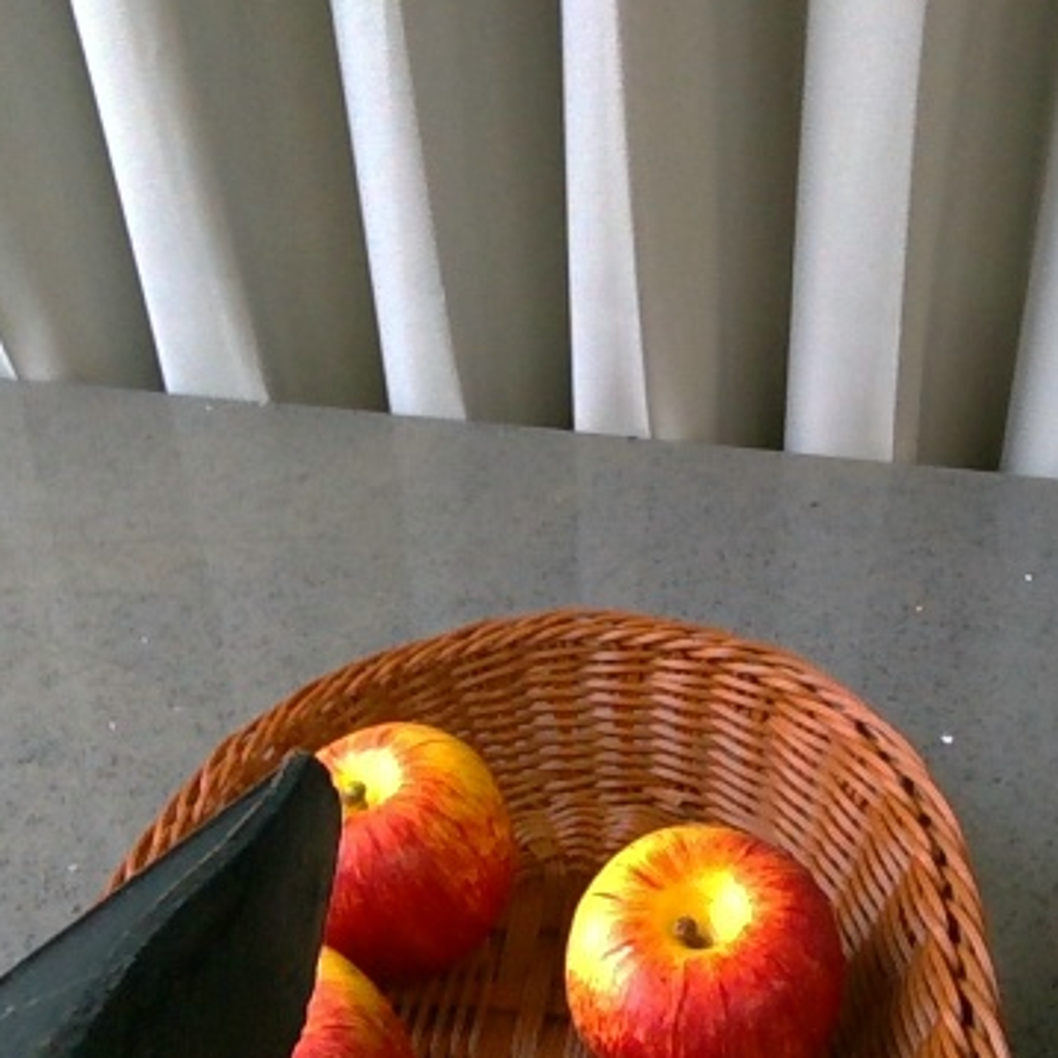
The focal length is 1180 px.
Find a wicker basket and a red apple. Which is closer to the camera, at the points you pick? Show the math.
Wicker basket: at (617, 723), depth ~ 42.0 cm
Red apple: at (708, 962), depth ~ 28.2 cm
Depths: 28.2 < 42.0
Answer: red apple
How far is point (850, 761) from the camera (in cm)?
36.7
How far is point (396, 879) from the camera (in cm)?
31.4
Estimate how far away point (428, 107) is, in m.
0.612
